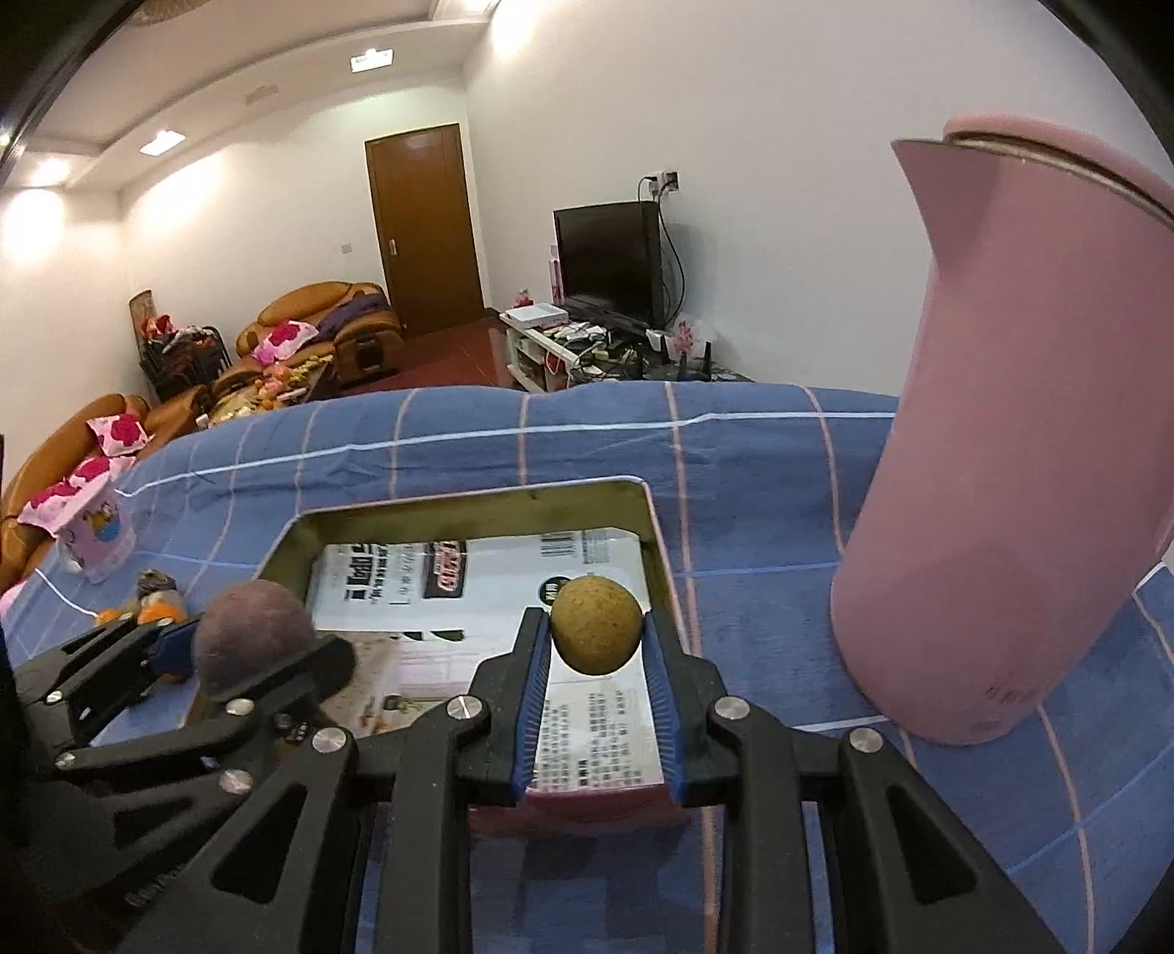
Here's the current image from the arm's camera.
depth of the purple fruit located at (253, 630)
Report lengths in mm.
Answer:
about 101 millimeters
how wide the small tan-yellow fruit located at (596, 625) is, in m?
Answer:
about 0.025 meters
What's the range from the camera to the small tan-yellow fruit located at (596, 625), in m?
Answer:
about 0.111 meters
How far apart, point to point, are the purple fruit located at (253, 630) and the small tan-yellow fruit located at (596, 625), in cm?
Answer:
about 10.1 centimeters
